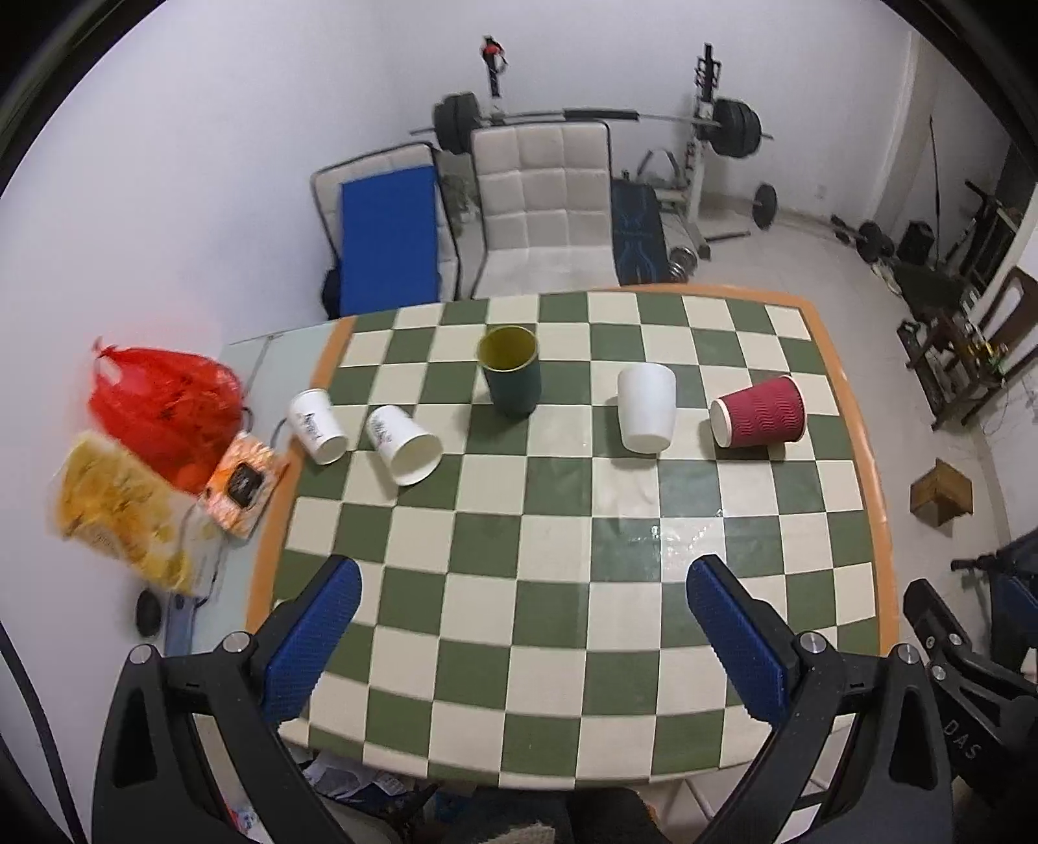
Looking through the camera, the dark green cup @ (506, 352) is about 47.9 cm away.
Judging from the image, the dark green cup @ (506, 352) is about 11.7 cm long.
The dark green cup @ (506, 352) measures 6.4 cm across.
